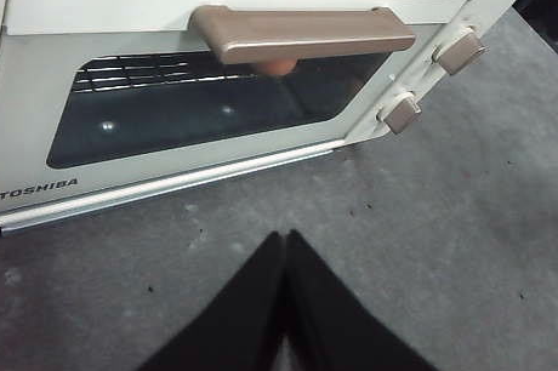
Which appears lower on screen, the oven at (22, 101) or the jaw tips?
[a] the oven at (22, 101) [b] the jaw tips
b
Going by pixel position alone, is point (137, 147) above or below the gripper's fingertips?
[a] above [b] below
a
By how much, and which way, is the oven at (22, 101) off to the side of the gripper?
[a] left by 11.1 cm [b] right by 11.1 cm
a
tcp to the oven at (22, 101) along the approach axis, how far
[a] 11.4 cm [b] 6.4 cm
a
